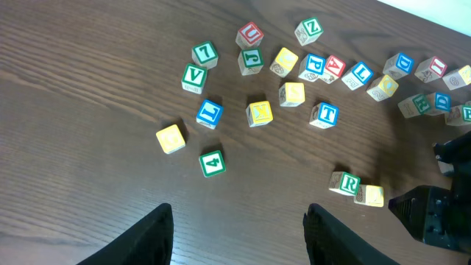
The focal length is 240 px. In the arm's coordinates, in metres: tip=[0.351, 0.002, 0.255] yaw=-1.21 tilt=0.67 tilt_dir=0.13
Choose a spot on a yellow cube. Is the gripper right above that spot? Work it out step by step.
Yellow cube: pixel (169, 135)
Going straight down, the gripper lands at: (202, 189)
Error right in the image ≈ -0.049 m
Error up in the image ≈ 0.072 m
Image right, in the arm's axes = (cos(yaw), sin(yaw)) = (cos(-1.21), sin(-1.21)) = (0.353, -0.936)
Image up, in the arm's axes = (-sin(yaw), cos(yaw)) = (0.936, 0.353)
Move = error right × image right + error up × image up = -0.049 × (0.353, -0.936) + 0.072 × (0.936, 0.353) = (0.050, 0.071) m
New position = tip + move = (0.351, 0.002) + (0.050, 0.071) = (0.401, 0.073) m
Distance to move = √(0.050² + 0.071²) = 0.087 m
Lined up (within 0.02 m)? 0.087 ≥ 0.02, so no
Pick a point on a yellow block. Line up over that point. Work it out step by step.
Yellow block: pixel (287, 58)
Going straight down, the gripper lands at: (202, 189)
Error right in the image ≈ 0.121 m
Error up in the image ≈ 0.201 m
Image right, in the arm's axes = (cos(yaw), sin(yaw)) = (cos(-1.21), sin(-1.21)) = (0.353, -0.936)
Image up, in the arm's axes = (-sin(yaw), cos(yaw)) = (0.936, 0.353)
Move = error right × image right + error up × image up = 0.121 × (0.353, -0.936) + 0.201 × (0.936, 0.353) = (0.231, -0.042) m
New position = tip + move = (0.351, 0.002) + (0.231, -0.042) = (0.582, -0.040) m
Distance to move = √(0.231² + (-0.042)²) = 0.235 m
Already lined up (within 0.02 m)? 0.235 ≥ 0.02, so no
